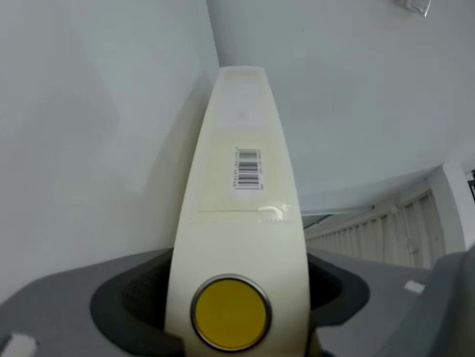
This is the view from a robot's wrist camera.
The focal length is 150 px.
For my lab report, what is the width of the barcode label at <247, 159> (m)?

About 0.02 m, judging by the image.

